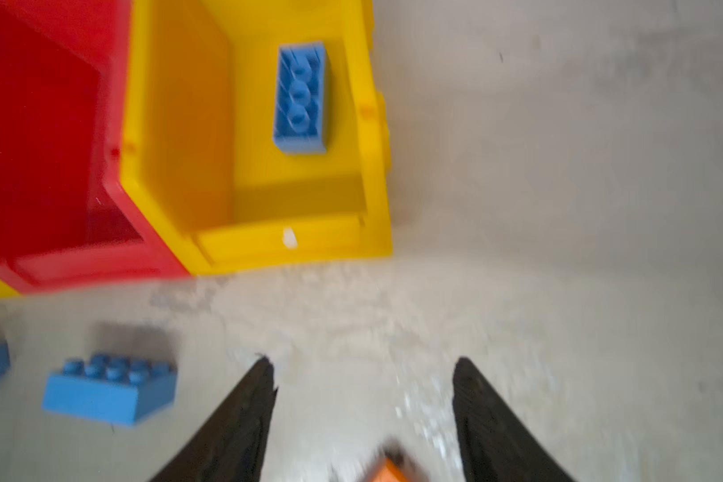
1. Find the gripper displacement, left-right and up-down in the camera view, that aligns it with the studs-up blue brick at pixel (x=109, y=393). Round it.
Left 15 cm, then down 8 cm.
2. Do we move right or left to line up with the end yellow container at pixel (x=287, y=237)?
Left.
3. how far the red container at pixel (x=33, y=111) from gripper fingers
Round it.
Approximately 27 cm.
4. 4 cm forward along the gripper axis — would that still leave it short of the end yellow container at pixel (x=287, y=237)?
Yes.
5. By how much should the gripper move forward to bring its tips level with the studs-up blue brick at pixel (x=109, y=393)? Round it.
Approximately 5 cm.
